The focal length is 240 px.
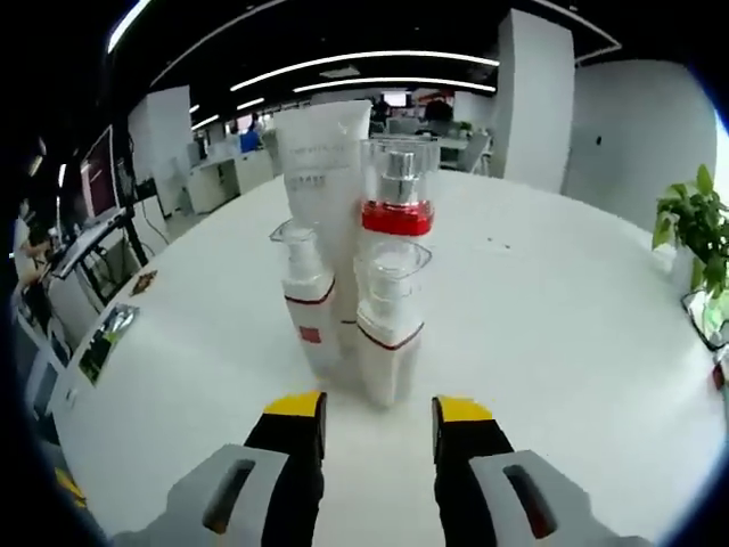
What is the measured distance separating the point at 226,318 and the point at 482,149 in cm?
175.1

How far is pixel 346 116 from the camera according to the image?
10.5 centimetres

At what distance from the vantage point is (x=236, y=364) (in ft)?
0.622

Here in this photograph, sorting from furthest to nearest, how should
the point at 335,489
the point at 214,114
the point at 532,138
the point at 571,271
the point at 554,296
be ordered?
the point at 214,114, the point at 532,138, the point at 571,271, the point at 554,296, the point at 335,489

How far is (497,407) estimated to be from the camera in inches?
6.25

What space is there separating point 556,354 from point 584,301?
135mm

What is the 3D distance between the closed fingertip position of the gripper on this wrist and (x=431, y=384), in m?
0.066

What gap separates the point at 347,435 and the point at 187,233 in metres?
0.587

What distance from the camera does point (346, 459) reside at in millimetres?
133

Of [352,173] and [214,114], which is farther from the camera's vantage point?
[214,114]

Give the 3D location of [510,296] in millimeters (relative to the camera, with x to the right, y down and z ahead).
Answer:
(158, 13, 261)

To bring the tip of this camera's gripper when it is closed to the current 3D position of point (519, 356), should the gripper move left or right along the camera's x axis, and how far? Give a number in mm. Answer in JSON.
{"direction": "right", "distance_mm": 122}

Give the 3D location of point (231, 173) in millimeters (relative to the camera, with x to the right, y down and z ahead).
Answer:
(-2125, -1608, 2709)

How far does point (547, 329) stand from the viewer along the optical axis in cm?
21.8

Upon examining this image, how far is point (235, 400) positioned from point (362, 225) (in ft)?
0.576

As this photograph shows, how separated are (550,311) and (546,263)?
12.1cm

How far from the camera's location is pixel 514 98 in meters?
1.555

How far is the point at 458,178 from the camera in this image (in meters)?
0.729

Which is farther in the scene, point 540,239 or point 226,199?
point 226,199

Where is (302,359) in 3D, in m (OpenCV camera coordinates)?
(-0.069, 0.065, 0.199)

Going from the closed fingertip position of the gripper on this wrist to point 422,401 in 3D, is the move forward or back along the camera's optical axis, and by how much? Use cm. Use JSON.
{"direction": "forward", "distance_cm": 4.1}

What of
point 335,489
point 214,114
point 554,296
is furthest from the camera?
point 214,114

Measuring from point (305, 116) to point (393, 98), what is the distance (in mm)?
4999

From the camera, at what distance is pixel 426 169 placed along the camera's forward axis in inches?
4.26

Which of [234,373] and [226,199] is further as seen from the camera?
[226,199]

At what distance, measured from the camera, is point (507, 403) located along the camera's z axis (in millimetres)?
160

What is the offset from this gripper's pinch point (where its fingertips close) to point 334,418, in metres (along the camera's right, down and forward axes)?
(-0.045, 0.043, 0.030)
